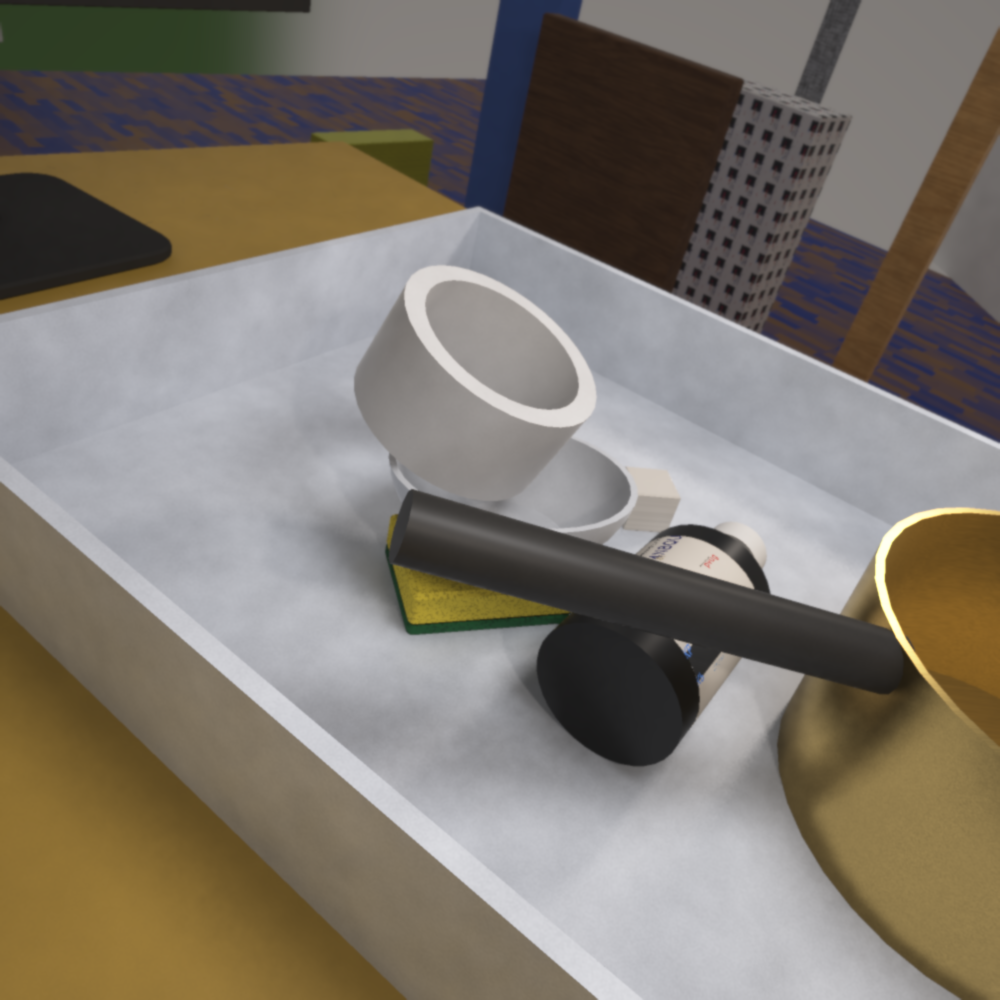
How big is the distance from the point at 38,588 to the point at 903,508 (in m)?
0.456

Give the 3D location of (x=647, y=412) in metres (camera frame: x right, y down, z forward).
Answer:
(0.099, -0.059, 0.559)

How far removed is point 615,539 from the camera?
1.445 ft

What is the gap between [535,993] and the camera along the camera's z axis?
0.660 feet

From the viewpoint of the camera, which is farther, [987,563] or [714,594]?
[987,563]

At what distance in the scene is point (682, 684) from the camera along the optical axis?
0.964ft

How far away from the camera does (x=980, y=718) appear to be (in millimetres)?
382

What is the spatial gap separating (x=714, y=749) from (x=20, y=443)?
0.343 m

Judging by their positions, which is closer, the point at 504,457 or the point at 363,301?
the point at 504,457

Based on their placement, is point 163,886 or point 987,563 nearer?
point 163,886

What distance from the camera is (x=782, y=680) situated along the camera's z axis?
38.1 cm

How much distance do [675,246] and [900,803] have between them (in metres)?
1.569

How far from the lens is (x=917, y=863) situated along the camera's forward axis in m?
0.270

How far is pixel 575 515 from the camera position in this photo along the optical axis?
0.388 meters

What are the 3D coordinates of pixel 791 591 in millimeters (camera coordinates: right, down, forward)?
(153, 48, 435)

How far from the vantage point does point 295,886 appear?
0.866 feet

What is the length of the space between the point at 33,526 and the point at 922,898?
31.8 centimetres
